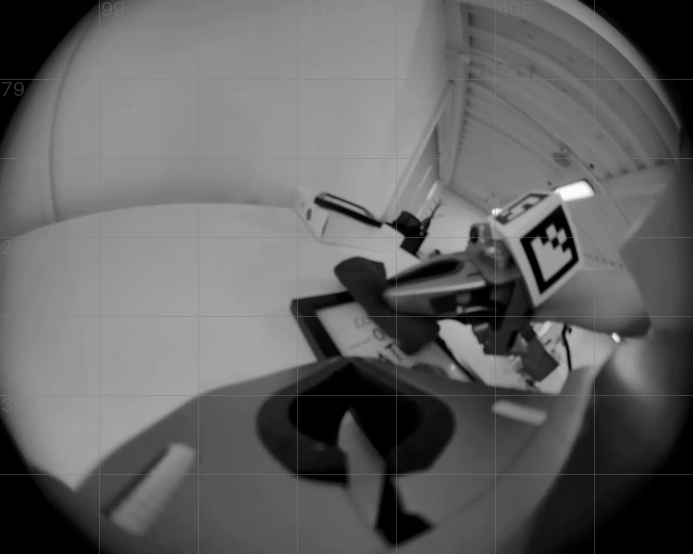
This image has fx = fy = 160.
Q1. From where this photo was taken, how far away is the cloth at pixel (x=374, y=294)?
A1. 0.179 metres

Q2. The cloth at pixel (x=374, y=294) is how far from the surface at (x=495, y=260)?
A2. 0.124 metres

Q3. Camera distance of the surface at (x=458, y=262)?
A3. 0.156 metres

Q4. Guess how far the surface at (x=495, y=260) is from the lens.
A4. 0.115 metres

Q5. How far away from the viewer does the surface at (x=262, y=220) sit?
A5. 0.309 metres

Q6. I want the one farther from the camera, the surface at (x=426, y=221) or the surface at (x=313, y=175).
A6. the surface at (x=426, y=221)

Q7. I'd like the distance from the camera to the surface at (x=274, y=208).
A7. 0.408 metres

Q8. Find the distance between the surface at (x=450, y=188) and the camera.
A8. 3.642 metres

